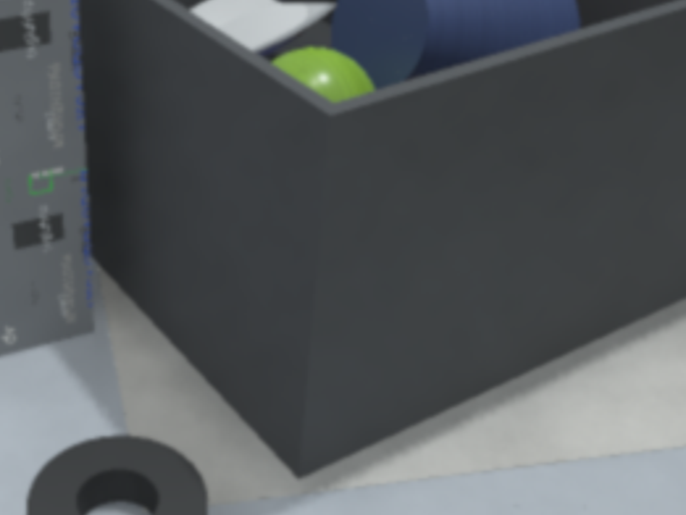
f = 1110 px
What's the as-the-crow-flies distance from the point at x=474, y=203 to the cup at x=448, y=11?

4.6 in.

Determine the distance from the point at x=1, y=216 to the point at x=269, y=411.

5.6 in.

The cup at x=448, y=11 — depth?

20.4 in.

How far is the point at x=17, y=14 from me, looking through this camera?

16.6 in.

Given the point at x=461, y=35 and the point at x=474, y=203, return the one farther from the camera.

The point at x=461, y=35.

